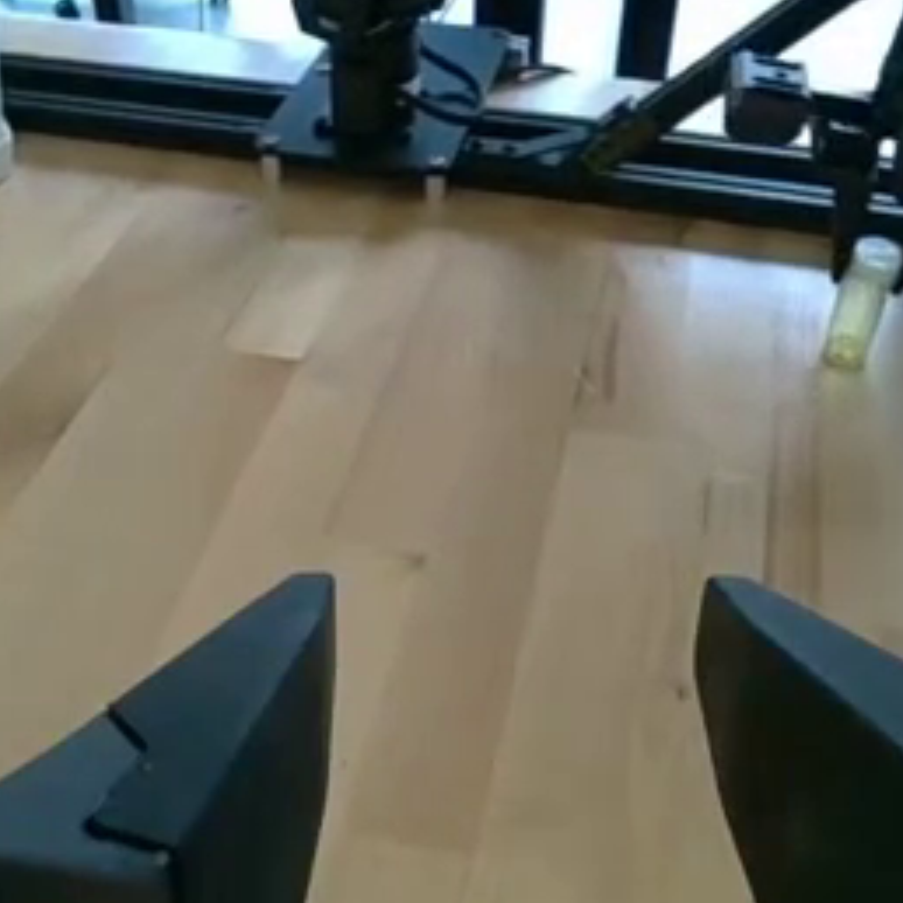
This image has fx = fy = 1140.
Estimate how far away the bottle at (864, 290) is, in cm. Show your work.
Physical size ≈ 6.8 cm
Opposite edges: (837, 365), (884, 240)
Size in the image = sqrt((884 - 837)^2 + (365 - 240)^2) = 134 px
Distance from the camera = focal length * physical size / size in the image = 1140 * 6.8 / 134 = 57.9 cm
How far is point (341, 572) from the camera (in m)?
0.486
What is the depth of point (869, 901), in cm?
7.4
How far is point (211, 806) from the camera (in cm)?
6.7
